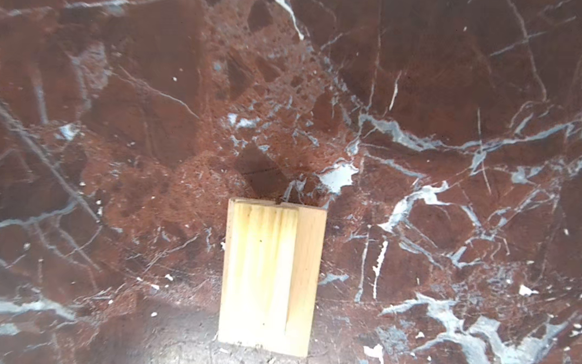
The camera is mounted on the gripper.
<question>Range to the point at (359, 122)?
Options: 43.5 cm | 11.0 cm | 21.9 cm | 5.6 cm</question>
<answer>21.9 cm</answer>
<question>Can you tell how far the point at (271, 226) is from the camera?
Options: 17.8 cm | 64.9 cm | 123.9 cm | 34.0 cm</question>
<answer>17.8 cm</answer>
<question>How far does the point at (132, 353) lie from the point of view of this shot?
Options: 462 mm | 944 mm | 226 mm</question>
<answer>226 mm</answer>
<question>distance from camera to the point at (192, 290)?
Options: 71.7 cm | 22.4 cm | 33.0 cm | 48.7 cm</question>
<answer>22.4 cm</answer>
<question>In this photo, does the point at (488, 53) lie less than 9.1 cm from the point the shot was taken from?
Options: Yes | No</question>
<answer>No</answer>
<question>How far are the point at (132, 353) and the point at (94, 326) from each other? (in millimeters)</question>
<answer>31 mm.</answer>
